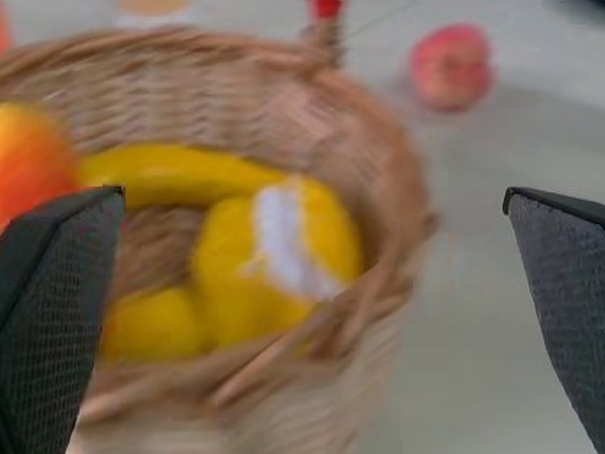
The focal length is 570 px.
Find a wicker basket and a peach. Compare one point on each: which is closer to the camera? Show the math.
Wicker basket: at (337, 126), depth ≈ 25.4 cm
Peach: at (451, 67), depth ≈ 39.3 cm
Comparison: 25.4 < 39.3
Closer to the camera: wicker basket
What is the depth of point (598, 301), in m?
0.076
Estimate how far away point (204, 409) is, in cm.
13.5
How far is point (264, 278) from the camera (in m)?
0.216
